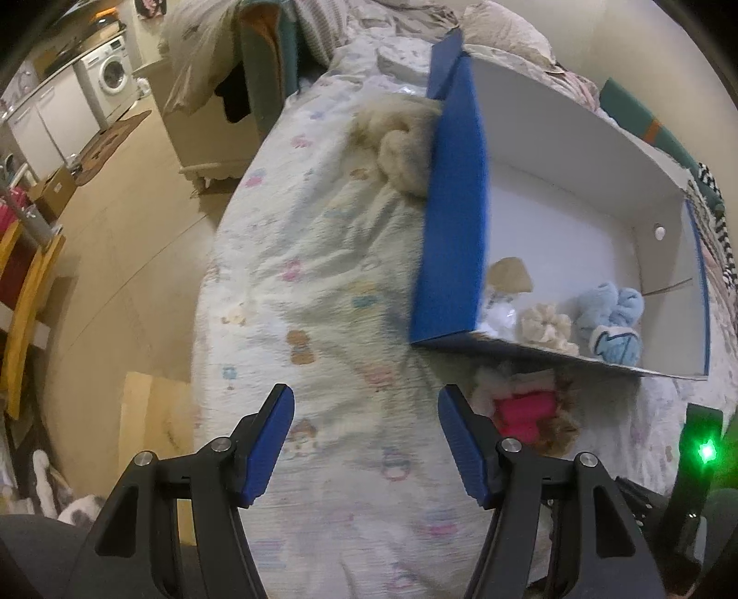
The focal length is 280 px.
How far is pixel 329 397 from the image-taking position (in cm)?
19.8

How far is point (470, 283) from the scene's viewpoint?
4.85 inches

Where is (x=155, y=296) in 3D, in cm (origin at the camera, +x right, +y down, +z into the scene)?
(-67.2, -5.5, 72.7)

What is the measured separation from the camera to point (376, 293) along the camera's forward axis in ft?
0.748

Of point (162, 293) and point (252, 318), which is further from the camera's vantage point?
point (162, 293)

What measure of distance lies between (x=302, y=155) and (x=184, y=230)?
2.630 ft

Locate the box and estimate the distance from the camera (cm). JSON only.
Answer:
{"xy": [455, 221], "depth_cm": 16.1}

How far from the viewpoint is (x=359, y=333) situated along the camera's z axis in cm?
21.6

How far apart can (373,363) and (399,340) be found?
0.086ft

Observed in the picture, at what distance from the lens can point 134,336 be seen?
673 millimetres

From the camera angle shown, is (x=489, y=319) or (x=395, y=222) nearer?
(x=489, y=319)

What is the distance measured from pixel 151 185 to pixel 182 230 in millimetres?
432

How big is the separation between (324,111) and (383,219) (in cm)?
20.4

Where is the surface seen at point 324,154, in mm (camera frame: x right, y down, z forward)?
(-46, -175, 275)

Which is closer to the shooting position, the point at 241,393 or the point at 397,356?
the point at 241,393

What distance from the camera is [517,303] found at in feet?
0.776

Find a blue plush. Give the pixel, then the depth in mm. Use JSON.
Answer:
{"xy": [608, 317], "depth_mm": 205}

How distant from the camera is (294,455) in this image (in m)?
0.177

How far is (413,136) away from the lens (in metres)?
0.236

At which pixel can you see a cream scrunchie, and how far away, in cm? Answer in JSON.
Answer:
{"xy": [544, 322], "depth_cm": 22.0}
